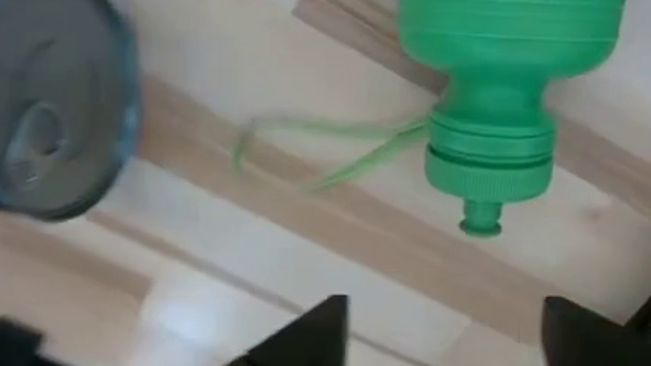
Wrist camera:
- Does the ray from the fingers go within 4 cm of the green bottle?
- no
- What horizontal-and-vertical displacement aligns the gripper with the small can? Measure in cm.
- Lining the jaws up with the small can requires a translation of 12.6 cm left and 4.1 cm up.
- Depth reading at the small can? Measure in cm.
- The depth at the small can is 15.2 cm.
